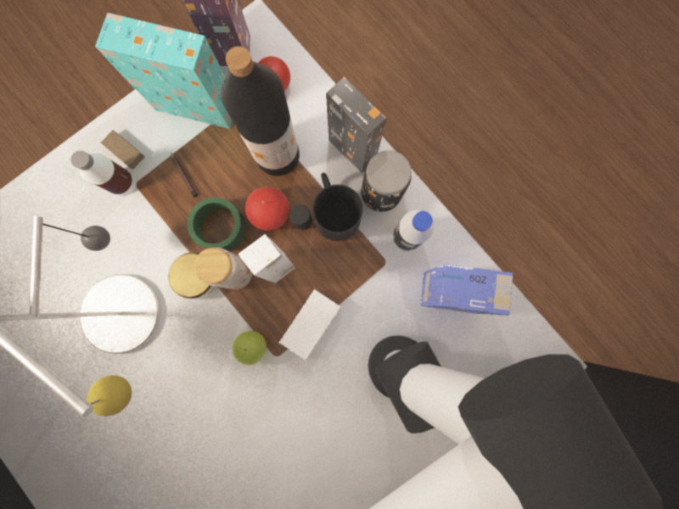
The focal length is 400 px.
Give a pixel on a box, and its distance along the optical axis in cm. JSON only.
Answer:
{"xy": [353, 124], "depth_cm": 62.7}

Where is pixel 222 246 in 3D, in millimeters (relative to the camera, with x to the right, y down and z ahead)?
(-210, -14, 719)

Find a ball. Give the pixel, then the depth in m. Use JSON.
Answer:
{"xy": [95, 237], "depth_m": 0.643}

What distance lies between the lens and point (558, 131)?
5.859 feet

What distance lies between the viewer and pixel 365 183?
26.90 inches

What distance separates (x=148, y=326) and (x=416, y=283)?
0.505 m

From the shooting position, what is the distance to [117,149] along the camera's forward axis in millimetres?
773

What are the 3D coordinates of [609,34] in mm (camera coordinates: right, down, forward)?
(1247, -1016, 1846)

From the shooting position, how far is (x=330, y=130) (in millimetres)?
739

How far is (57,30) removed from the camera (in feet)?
6.057

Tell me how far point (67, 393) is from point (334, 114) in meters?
0.525

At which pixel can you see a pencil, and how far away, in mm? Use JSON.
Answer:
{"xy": [183, 176], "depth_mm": 777}

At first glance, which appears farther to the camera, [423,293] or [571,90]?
[571,90]

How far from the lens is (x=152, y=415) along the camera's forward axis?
730 mm

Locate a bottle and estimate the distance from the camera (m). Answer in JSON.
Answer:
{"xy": [103, 172], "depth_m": 0.688}

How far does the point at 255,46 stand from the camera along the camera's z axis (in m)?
0.823

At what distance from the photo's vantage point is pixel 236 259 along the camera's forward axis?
655 mm

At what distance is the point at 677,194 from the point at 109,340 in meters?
2.195

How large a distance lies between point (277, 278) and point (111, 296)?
31.3cm

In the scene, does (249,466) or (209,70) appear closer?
(209,70)

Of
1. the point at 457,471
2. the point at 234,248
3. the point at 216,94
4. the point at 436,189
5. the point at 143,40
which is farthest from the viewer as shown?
the point at 436,189
